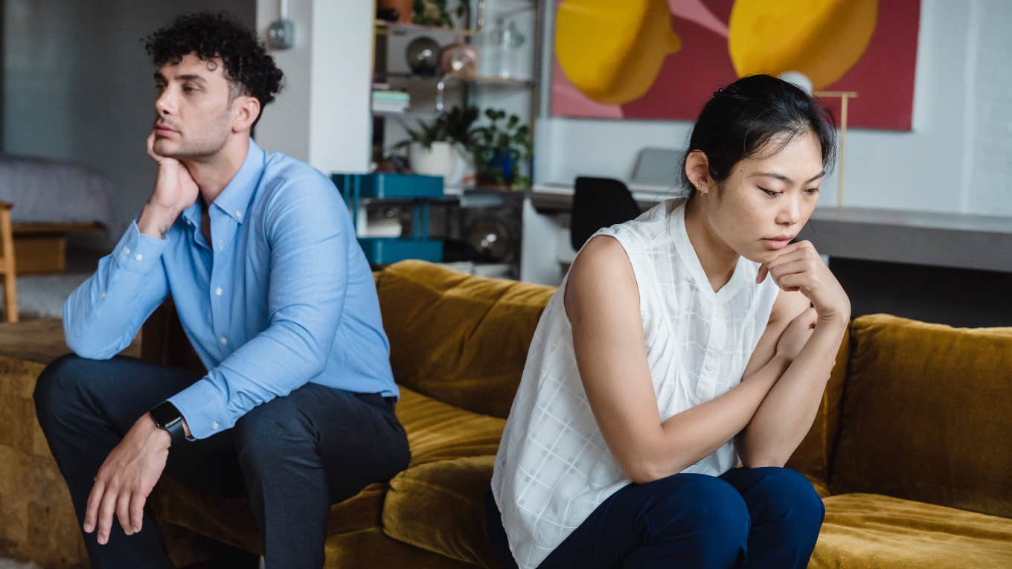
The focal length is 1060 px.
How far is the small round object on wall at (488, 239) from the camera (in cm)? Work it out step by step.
Endpoints: (464, 237), (520, 237)
Real span ≈ 28.6 cm
Span in pixels = 520 - 464 = 56 px
Distance = focal length * real span / span in pixels = 1060 * 28.6 / 56 = 541.4 cm
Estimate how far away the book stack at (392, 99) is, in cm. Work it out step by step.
Endpoints: (371, 100), (410, 101)
Real span ≈ 17.5 cm
Span in pixels = sqrt((410 - 371)^2 + (101 - 100)^2) = 39 px
Distance = focal length * real span / span in pixels = 1060 * 17.5 / 39 = 475.6 cm
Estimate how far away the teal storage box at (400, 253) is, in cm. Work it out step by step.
Endpoints: (363, 251), (443, 251)
Real span ≈ 32.0 cm
Span in pixels = 443 - 363 = 80 px
Distance = focal length * real span / span in pixels = 1060 * 32.0 / 80 = 424.0 cm
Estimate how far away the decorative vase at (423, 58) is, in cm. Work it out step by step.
Endpoints: (423, 36), (423, 76)
Real span ≈ 19.7 cm
Span in pixels = 76 - 36 = 40 px
Distance = focal length * real span / span in pixels = 1060 * 19.7 / 40 = 522.0 cm
